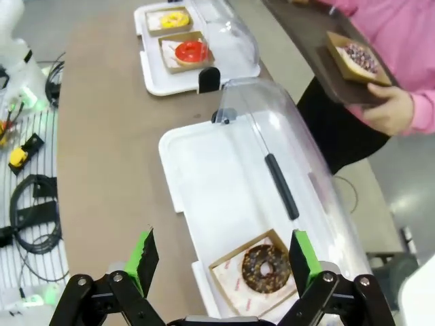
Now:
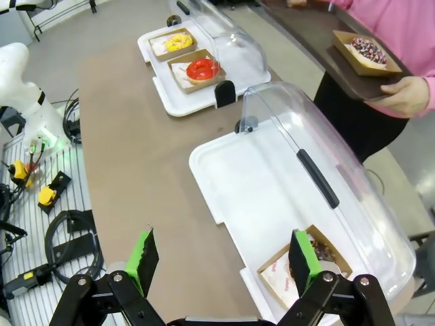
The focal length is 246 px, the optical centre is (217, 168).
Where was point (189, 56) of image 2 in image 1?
[182, 36]
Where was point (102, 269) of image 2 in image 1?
[61, 239]
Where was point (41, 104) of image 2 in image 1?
[26, 62]
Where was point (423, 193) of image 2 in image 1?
[396, 213]
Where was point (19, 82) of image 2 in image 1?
[8, 38]
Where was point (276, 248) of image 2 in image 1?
[233, 246]
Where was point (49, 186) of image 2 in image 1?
[22, 147]
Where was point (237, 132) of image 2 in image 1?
[213, 121]
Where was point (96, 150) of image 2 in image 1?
[71, 118]
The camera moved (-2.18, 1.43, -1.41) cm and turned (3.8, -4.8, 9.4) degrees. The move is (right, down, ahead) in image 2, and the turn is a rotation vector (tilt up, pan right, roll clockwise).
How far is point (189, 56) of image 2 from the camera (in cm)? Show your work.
Same point in image 1: (182, 36)
Lens distortion: too large to triangulate
Depth by eye: about 70.7 cm
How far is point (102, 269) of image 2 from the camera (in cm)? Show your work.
Same point in image 1: (61, 239)
Lens distortion: too large to triangulate
Depth by eye: about 58.4 cm
